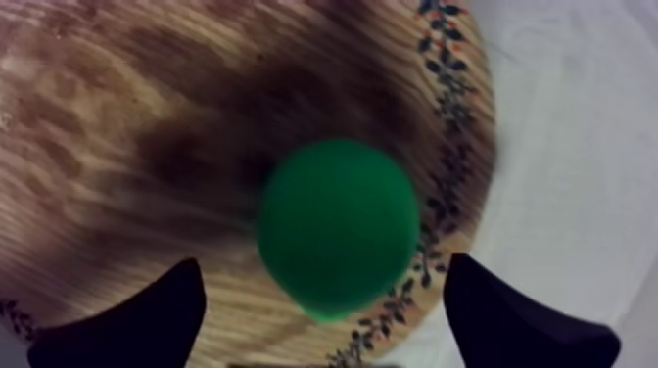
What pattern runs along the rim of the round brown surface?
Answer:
A leafy vine with small reddish dots
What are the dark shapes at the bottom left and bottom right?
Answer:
Gripper fingers
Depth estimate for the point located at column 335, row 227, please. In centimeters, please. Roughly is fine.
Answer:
~12 centimeters
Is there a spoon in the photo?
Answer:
No, there isn't
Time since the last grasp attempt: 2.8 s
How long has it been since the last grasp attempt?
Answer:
2.8 s
